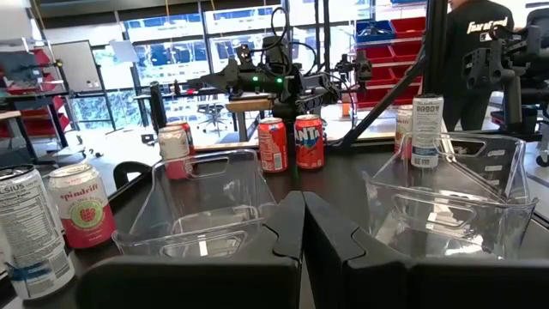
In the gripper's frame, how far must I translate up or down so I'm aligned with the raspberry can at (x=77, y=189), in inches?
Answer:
4.9 inches down.
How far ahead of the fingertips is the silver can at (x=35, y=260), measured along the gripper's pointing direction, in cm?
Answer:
16.7 centimeters.
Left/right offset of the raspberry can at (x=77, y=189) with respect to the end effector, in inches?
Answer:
11.8 inches to the left.
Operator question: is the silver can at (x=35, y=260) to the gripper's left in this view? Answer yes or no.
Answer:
Yes.
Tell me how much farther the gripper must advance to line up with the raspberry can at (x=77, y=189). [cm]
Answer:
26.1 centimeters.
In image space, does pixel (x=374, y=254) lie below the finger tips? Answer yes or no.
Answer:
Yes.
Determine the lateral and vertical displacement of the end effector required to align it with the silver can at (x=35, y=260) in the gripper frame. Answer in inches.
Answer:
11.7 inches to the left, 6.7 inches down.
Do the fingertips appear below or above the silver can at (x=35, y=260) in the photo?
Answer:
Above.
